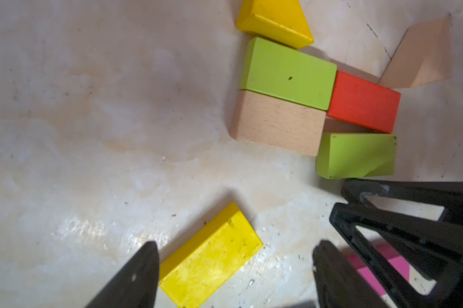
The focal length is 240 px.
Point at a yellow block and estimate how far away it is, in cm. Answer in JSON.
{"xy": [212, 256], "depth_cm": 14.5}
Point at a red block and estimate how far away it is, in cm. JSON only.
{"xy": [364, 104], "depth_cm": 16.9}
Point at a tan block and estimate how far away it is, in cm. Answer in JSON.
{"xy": [273, 122], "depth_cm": 15.0}
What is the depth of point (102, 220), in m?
0.139
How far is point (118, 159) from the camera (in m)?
0.139
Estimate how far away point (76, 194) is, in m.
0.134
